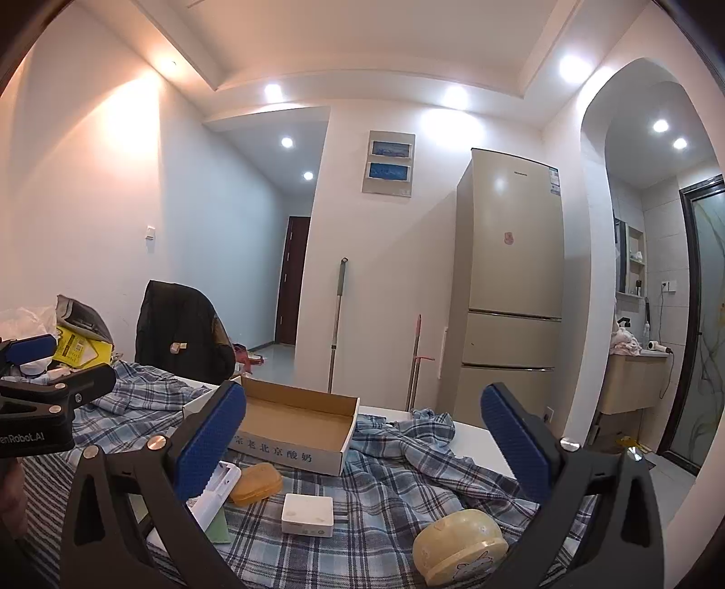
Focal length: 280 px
The camera is separated from the point at (474, 196) by 118.4 cm.
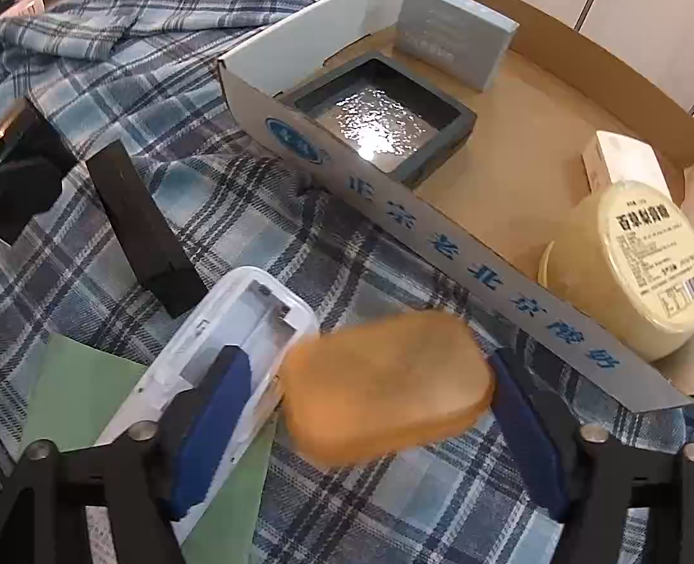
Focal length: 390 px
The camera is separated from the point at (307, 53) by 18.3 cm.
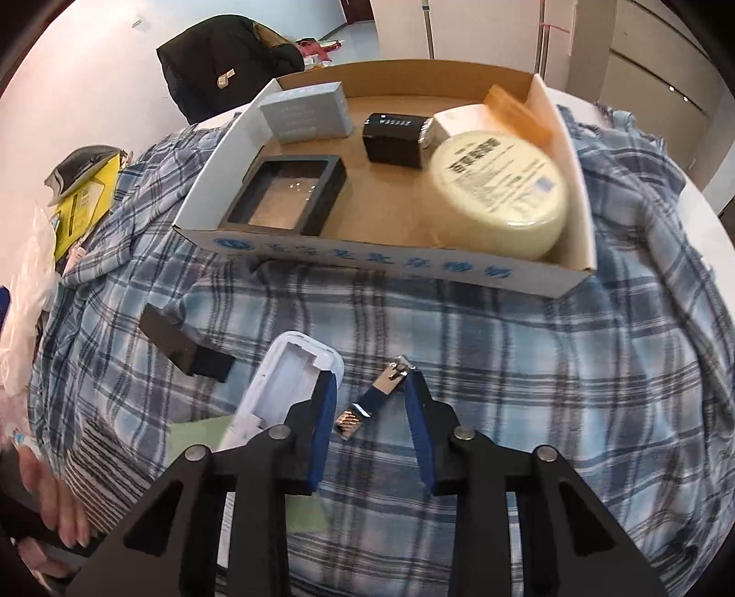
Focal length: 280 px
The camera is separated from the point at (326, 305) by 14.4 cm.
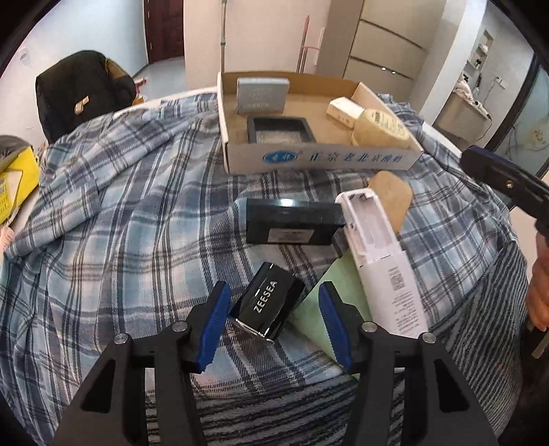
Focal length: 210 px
The camera is separated from the point at (194, 160) by 19.6 cm.
